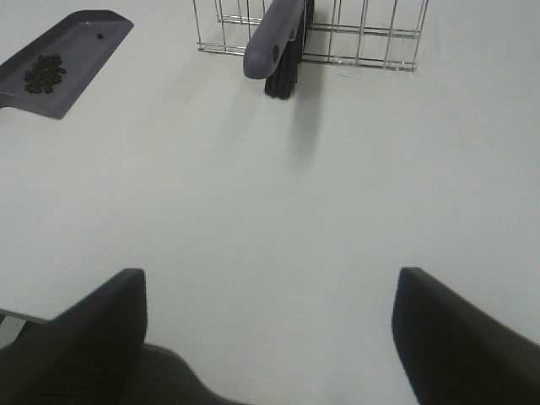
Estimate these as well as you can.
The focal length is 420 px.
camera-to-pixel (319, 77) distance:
0.557 m
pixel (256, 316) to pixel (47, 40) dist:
0.513 m
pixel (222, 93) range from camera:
0.541 m
